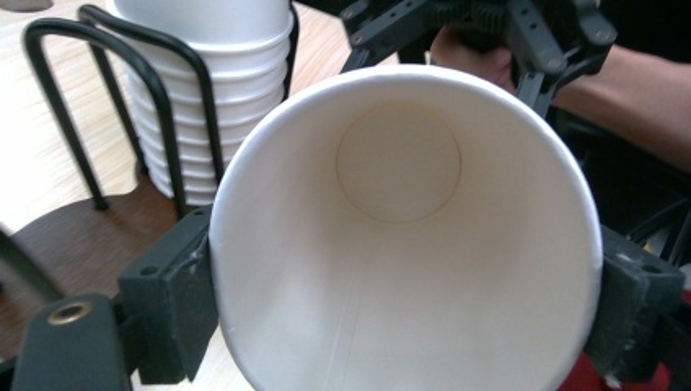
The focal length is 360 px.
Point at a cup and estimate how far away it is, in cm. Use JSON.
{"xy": [400, 245], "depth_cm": 13.7}
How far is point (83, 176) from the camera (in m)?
0.20
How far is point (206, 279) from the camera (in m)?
0.07
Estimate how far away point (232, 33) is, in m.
0.16
